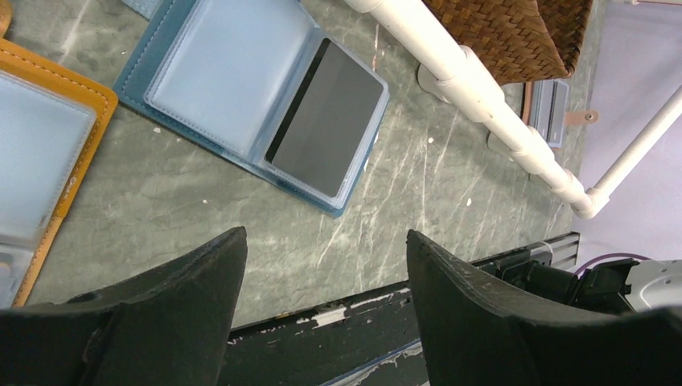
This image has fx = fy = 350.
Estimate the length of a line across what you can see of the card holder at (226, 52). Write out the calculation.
True size ≈ 14.4 cm
Opposite edges: (150, 21), (373, 139)
Size in pixels = sqrt((373 - 150)^2 + (139 - 21)^2) = 252 px
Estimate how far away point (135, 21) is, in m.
0.159
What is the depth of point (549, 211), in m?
0.581
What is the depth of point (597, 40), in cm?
63.1
